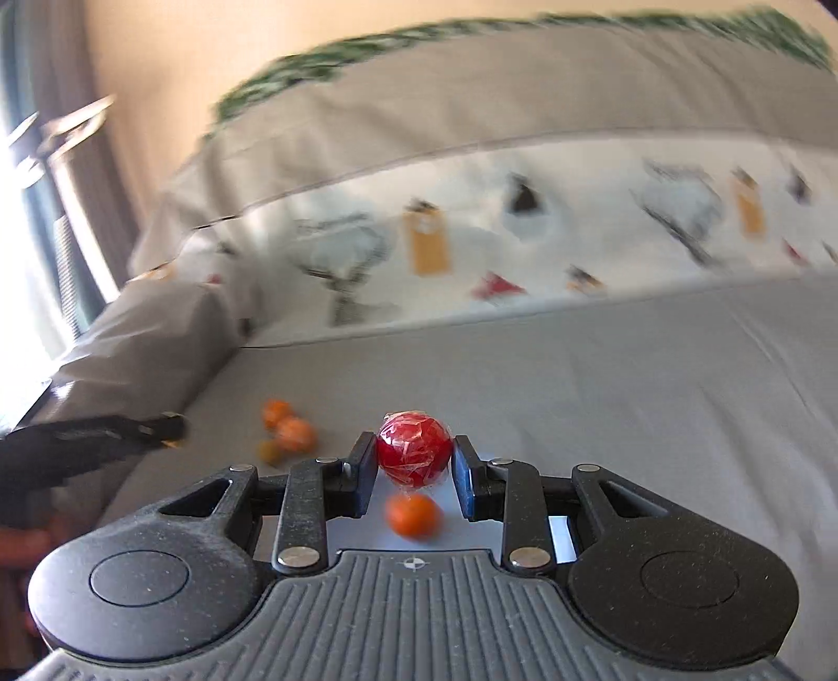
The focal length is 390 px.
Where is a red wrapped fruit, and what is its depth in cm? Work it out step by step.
Location: (414, 453)
Opposite edges: (395, 483), (429, 415)
Span in the image = √((429 - 395)² + (483 - 415)²) = 76 px
Actual span ≈ 2.8 cm
Distance from the camera = focal length · actual span / span in the image = 390 · 2.8 / 76 = 14.4 cm
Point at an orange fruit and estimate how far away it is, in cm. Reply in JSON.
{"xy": [413, 516], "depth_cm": 26.7}
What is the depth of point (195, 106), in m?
0.71
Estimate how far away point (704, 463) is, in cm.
25.0
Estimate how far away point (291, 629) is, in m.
0.04
